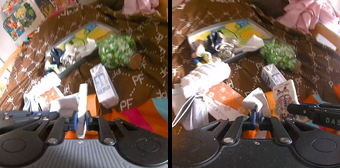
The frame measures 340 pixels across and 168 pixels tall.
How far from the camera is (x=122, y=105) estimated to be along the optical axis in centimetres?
21.0

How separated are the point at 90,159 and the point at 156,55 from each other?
28.0 centimetres

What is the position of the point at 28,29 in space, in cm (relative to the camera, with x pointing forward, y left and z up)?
(93.9, 71.1, 72.8)

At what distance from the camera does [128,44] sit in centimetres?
24.6

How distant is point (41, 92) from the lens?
0.28 metres

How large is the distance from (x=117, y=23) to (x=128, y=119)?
1.418 ft

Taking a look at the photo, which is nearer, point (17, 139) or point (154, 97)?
point (17, 139)

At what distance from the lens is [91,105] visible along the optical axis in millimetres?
209

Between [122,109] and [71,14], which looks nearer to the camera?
[122,109]

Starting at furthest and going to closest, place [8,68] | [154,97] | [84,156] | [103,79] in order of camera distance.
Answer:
[8,68], [103,79], [154,97], [84,156]

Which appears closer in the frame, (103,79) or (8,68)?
(103,79)

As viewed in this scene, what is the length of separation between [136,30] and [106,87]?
0.29 metres

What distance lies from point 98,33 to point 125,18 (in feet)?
0.57

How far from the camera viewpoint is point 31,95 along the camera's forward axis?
10.90 inches

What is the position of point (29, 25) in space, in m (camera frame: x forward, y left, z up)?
(0.910, 0.679, 0.758)

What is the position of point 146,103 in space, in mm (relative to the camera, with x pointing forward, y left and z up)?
(181, -142, -41)

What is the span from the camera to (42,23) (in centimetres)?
63.9

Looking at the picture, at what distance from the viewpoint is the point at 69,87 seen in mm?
336

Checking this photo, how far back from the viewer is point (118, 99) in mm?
220

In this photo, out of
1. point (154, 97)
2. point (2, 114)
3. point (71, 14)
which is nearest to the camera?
point (2, 114)

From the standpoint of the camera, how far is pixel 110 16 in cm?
43.6

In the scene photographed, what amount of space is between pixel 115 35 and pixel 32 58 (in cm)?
51.1

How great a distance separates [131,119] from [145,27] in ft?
1.04
